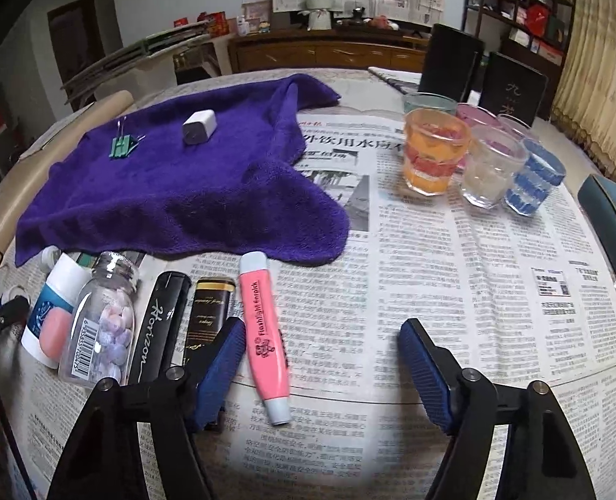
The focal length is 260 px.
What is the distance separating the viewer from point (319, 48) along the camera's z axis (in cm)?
149.0

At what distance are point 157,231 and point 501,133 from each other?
0.26m

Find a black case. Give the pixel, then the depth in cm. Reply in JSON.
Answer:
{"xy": [159, 325], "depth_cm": 11.5}

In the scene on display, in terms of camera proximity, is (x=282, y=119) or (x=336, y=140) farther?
(x=336, y=140)

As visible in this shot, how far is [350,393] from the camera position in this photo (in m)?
0.10

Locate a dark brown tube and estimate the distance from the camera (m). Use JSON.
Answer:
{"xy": [205, 317], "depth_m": 0.118}

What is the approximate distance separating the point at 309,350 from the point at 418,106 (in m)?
0.18

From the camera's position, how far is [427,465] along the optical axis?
0.08m

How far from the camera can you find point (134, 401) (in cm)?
5.7

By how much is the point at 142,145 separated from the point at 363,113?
0.27 m

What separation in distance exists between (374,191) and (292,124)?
0.269ft

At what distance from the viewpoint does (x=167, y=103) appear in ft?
0.88

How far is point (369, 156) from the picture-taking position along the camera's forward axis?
20.9 cm

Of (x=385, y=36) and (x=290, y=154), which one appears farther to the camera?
(x=385, y=36)

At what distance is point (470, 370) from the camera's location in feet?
0.21

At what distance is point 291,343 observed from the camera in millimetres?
119

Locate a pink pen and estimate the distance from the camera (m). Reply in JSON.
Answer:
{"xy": [265, 338], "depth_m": 0.110}

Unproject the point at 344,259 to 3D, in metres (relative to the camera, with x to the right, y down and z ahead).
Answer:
(0.020, 0.005, 0.147)

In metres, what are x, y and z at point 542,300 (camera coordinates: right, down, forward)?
(0.153, 0.033, 0.116)

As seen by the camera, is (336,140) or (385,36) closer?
(336,140)
